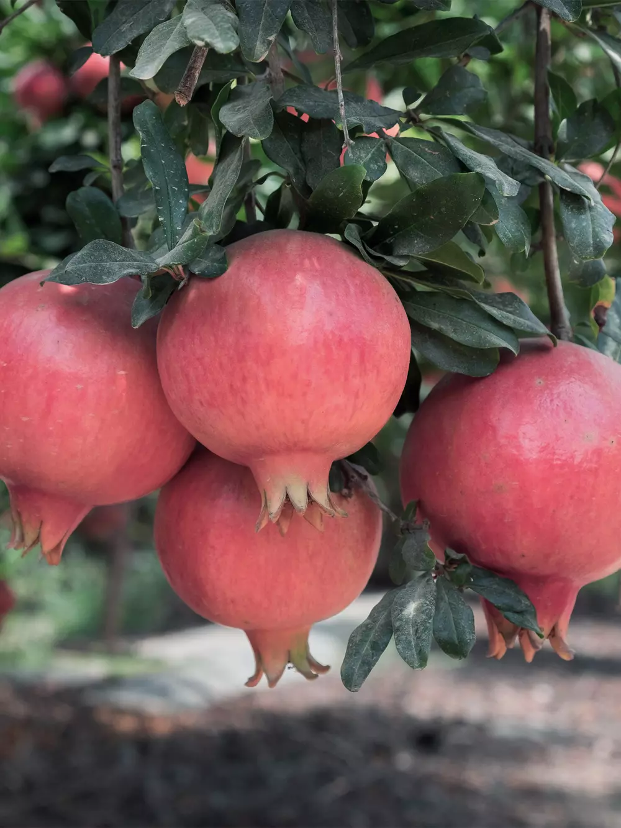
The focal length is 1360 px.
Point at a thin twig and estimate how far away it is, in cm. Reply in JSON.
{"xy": [545, 187], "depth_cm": 56.7}
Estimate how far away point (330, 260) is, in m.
0.459
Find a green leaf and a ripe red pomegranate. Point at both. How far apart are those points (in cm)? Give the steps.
Green leaf: pixel (426, 42), depth ~ 53.8 cm
Ripe red pomegranate: pixel (287, 362), depth ~ 44.2 cm
Gap across the image ~ 14.1 cm
Depth gap = 53.8 - 44.2 = 9.6 cm
Total distance = sqrt(gap across the image**2 + depth gap**2) = sqrt(14.1**2 + 9.6**2) = 17.1 cm
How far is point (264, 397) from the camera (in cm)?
44.5
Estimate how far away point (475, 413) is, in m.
0.505
